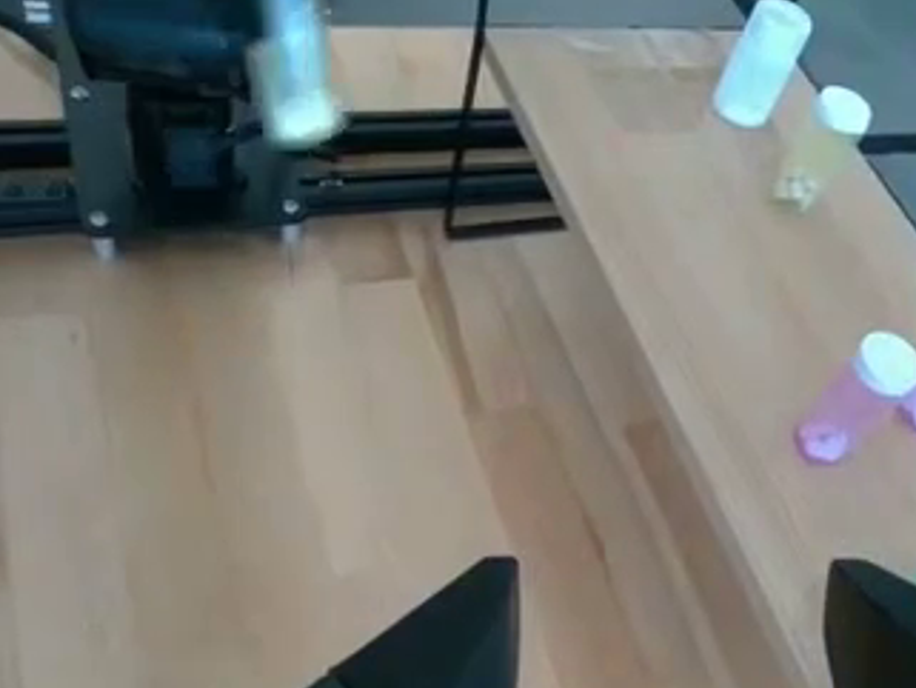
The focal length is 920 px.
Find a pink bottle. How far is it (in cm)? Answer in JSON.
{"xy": [883, 372], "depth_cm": 35.5}
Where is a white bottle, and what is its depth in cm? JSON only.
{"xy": [763, 61], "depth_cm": 48.9}
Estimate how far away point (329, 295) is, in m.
0.565
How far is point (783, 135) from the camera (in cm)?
52.7
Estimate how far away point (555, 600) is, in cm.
49.5
